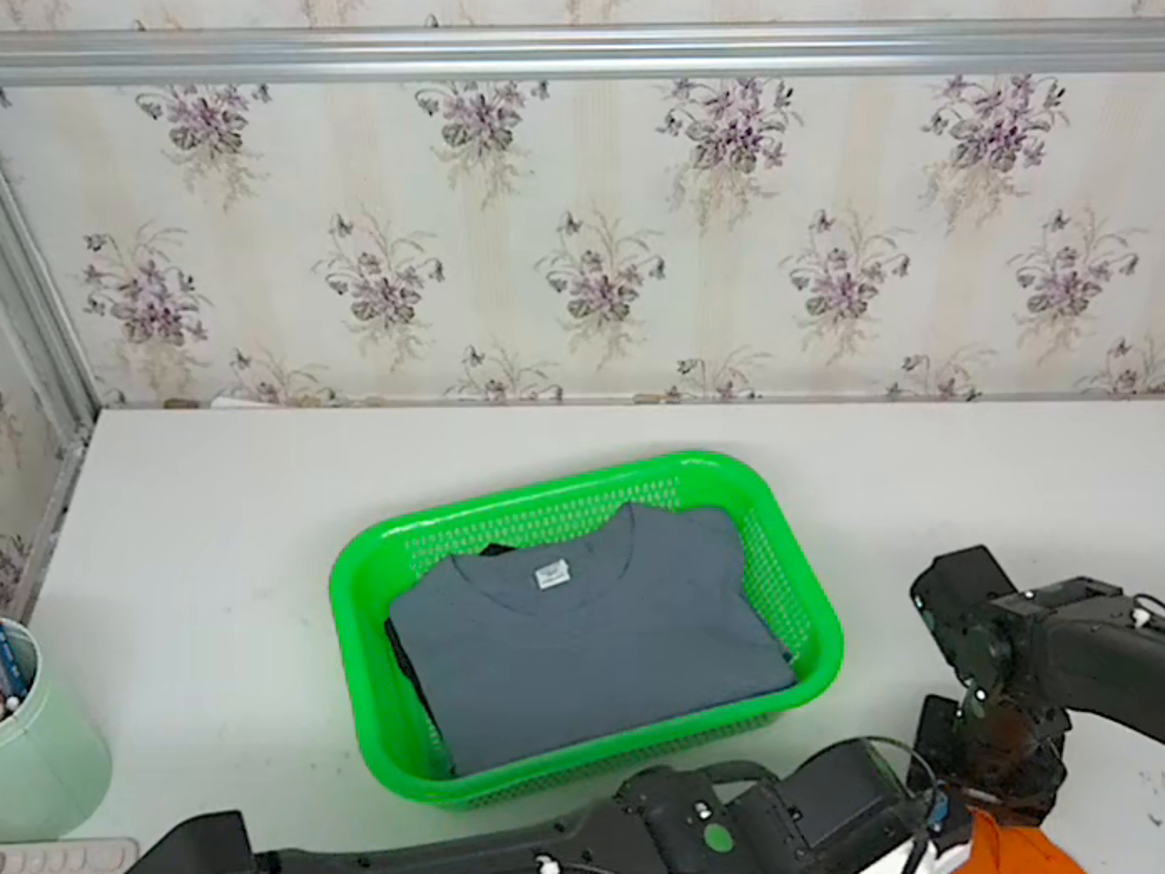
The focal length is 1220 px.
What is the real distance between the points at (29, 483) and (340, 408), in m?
0.303
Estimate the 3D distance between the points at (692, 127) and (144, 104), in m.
0.465
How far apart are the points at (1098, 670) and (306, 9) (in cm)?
77.1
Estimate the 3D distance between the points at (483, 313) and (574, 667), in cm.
38.0
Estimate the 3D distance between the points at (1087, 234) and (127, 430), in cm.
96.0
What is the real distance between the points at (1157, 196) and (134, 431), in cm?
101.1
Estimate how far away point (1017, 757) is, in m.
0.821
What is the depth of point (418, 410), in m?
1.256
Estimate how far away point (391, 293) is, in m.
1.185
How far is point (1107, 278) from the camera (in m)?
1.179
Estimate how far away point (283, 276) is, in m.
1.164
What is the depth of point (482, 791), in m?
0.872
